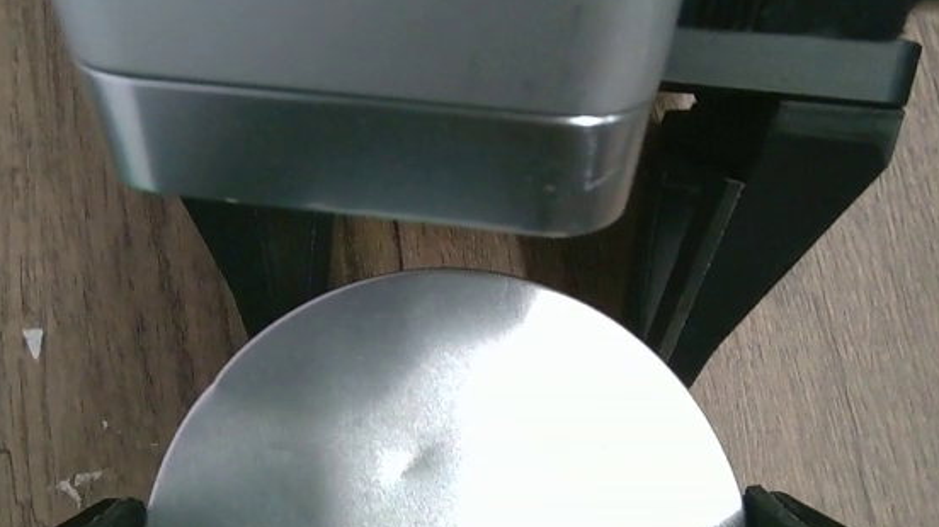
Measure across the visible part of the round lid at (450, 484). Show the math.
Real size ≈ 7.7 cm
Opposite edges: (155, 484), (735, 484)
Size in the image = 735 − 155 = 580 px
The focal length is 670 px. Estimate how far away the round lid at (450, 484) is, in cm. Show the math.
Distance from the camera = focal length × real size / size in the image = 670 × 7.7 / 580 = 8.9 cm
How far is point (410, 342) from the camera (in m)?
0.09
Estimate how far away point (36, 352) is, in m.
0.16
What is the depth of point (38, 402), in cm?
16.0
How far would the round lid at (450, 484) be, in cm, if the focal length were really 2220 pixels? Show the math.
Distance from the camera = focal length × real size / size in the image = 2220 × 7.7 / 580 = 29.5 cm
